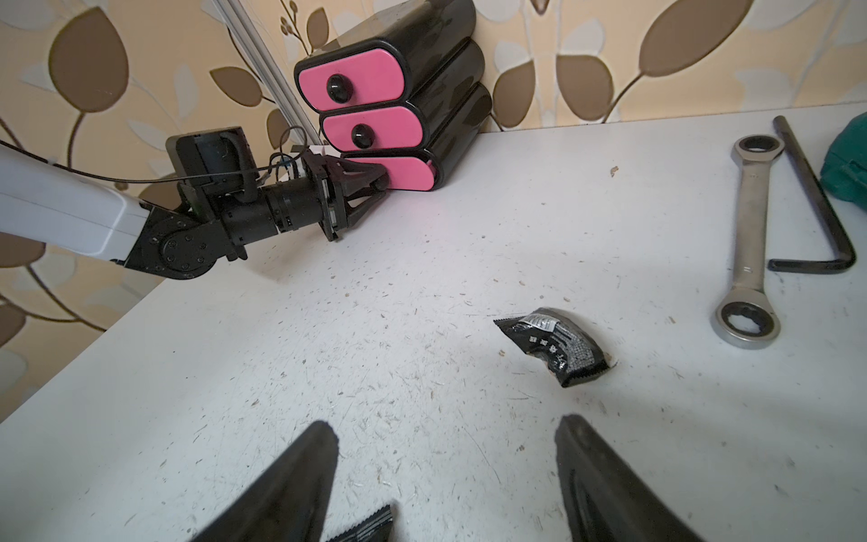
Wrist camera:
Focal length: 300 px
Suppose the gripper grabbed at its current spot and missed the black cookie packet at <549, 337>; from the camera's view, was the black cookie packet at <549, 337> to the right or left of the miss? right
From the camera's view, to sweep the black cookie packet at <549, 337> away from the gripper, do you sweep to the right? yes
